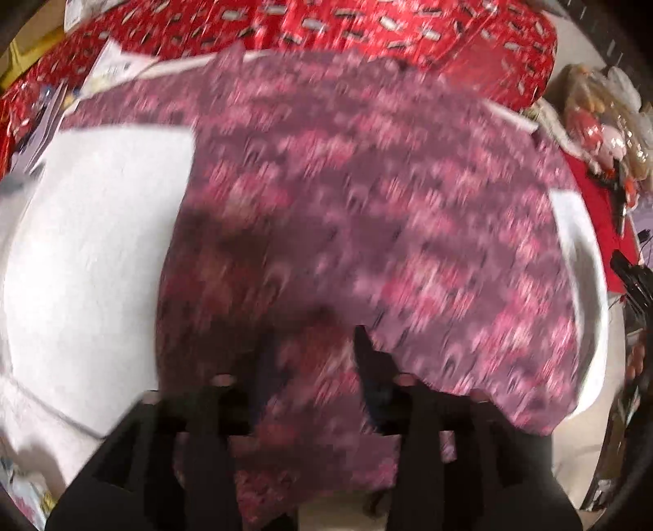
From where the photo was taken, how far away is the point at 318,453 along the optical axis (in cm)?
14.2

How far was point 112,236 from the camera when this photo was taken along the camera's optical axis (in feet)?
0.566

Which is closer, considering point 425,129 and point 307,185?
point 307,185

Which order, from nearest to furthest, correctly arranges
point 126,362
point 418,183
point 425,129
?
point 126,362
point 418,183
point 425,129

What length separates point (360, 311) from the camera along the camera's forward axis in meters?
0.164

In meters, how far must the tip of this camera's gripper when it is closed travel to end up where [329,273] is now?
0.049

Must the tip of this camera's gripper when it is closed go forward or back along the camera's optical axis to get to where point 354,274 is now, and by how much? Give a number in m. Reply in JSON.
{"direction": "forward", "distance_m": 0.040}

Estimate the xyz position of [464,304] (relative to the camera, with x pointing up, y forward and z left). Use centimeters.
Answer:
(-3.1, 18.2, -12.3)

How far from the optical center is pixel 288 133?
211 mm

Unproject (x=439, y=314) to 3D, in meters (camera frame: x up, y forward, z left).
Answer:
(-0.036, 0.175, -0.095)

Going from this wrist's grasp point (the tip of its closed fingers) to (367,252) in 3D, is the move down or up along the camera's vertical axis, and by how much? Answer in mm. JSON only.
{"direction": "up", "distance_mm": 45}

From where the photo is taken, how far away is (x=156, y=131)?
0.718 ft

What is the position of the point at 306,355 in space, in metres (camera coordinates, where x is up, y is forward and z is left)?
(-0.057, 0.157, 0.006)

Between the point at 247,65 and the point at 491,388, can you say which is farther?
the point at 247,65

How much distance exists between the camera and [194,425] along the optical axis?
55 millimetres

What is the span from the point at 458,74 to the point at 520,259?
46.4 centimetres

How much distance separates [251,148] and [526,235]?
1.013 ft

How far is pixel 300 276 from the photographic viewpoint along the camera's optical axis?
16.7 cm

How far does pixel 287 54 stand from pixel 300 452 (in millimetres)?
464

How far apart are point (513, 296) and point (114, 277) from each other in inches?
14.51

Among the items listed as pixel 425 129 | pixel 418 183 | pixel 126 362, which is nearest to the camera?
pixel 126 362

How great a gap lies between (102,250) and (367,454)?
0.279 metres

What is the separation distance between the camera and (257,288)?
167 millimetres

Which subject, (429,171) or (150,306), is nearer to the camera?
(150,306)

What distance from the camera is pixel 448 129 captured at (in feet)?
0.830

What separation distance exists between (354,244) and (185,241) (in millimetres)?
127

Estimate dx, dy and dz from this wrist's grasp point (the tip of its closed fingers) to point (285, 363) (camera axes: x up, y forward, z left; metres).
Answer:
(-0.028, 0.025, 0.020)
